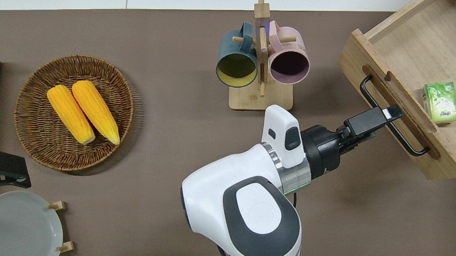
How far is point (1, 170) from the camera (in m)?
0.438
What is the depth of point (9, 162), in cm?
45.6
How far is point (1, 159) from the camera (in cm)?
44.6
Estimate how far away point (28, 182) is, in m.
0.512
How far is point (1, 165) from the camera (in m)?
0.439
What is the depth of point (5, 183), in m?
0.474
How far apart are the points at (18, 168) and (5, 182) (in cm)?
2.4
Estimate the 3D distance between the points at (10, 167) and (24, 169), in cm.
2.6
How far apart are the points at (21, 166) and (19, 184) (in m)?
0.038
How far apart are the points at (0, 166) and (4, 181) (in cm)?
4.2
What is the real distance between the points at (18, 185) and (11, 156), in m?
0.058
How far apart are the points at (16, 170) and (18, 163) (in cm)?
1.7
